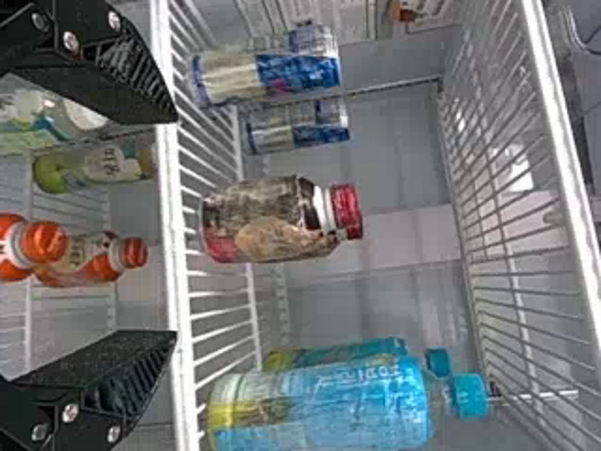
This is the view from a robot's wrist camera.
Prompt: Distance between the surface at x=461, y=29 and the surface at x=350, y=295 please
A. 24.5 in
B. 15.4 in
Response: B

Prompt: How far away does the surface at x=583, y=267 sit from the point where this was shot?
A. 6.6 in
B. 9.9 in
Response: B

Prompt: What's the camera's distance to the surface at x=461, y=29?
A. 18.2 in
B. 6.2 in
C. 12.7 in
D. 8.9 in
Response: A

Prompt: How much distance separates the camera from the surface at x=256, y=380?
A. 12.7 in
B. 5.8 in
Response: A

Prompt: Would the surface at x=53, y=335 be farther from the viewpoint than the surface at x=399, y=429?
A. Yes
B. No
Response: A

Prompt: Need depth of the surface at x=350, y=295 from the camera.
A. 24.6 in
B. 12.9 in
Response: A

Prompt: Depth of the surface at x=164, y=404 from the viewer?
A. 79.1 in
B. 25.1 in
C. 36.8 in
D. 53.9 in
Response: B

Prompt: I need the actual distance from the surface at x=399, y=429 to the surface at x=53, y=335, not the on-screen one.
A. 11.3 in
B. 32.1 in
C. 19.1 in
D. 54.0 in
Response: C

